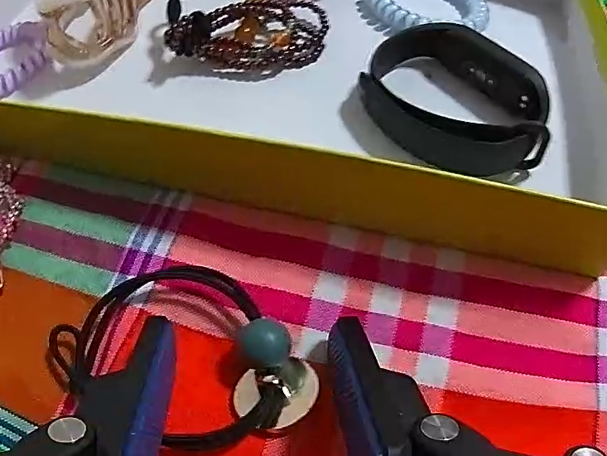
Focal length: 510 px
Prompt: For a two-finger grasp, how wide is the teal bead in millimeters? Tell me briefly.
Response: Maybe 12 mm.

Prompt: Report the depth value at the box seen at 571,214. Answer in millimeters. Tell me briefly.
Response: Around 107 mm.

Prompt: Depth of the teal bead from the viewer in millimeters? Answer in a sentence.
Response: It's 116 mm away.

